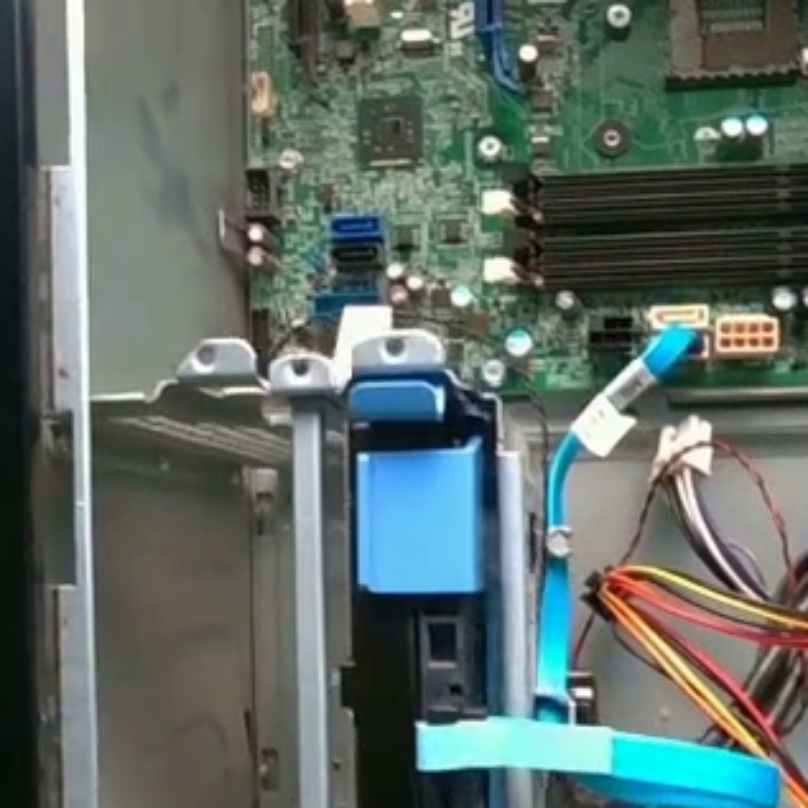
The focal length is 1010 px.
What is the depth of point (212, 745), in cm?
29.8
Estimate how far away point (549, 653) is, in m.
0.262
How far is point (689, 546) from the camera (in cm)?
32.9
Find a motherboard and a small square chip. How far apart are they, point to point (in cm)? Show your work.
Motherboard: at (554, 146), depth ~ 32.3 cm
Small square chip: at (388, 121), depth ~ 32.7 cm
Gap in the image plane ~ 5.5 cm
Depth gap = 32.7 - 32.3 = 0.4 cm
Total distance = sqrt(gap in the image plane**2 + depth gap**2) = sqrt(5.5**2 + 0.4**2) = 5.5 cm
